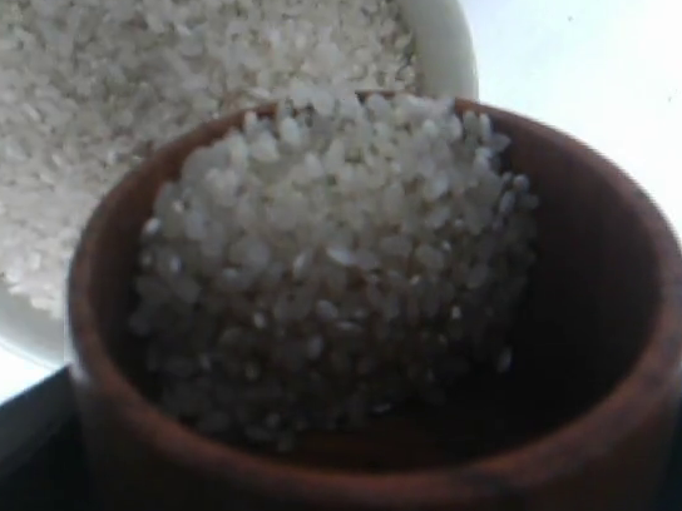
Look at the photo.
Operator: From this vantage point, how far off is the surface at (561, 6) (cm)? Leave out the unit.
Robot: 19.5
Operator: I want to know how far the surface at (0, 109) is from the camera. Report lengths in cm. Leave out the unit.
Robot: 12.8
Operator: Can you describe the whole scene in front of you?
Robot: A round reddish-brown container fills much of the view, with a heap of white rice grains piled toward one side of it. Behind it on the left is a pale, rounded dish that also holds rice. The background on the right is bright white, and the image is somewhat blurry.
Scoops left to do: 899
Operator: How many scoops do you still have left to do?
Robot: 899 scoops
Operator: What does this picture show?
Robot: It shows a reddish-brown round container holding white rice grains, with a pale dish of more rice behind it.
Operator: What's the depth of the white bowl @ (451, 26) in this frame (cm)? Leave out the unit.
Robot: 13.8
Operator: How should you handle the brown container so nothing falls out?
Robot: Keep it upright and move it slowly, since the loose grains inside could spill if it tips.
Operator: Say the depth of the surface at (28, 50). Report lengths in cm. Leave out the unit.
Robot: 12.7
